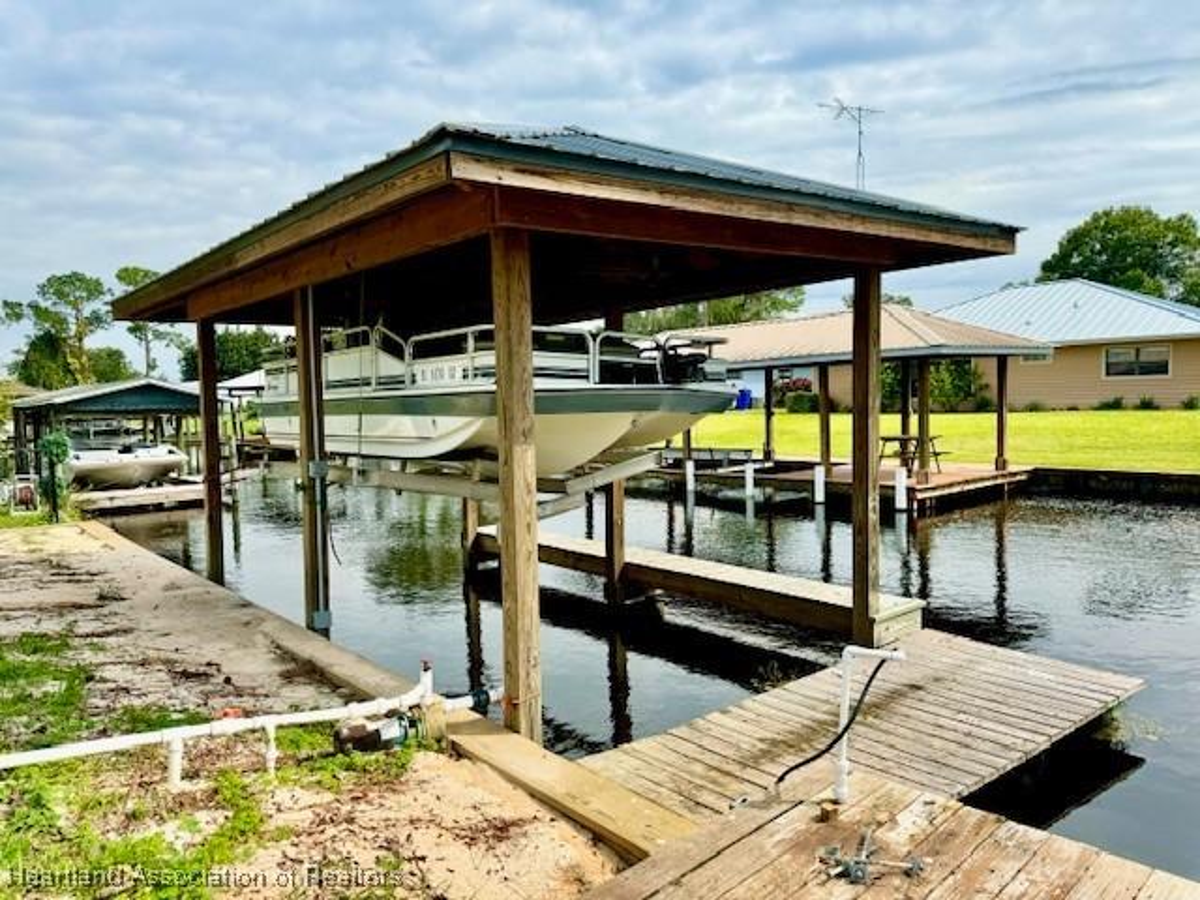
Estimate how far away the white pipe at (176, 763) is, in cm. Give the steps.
Edge pixels: (176, 737), (173, 789)
True size ≈ 24.2 cm
Size in pixels = √((176 − 173)² + (789 − 737)²) = 52 px
Focal length ≈ 860 px
Depth = focal length × true size ÷ size in pixels = 860 × 24.2 ÷ 52 = 400.2 cm
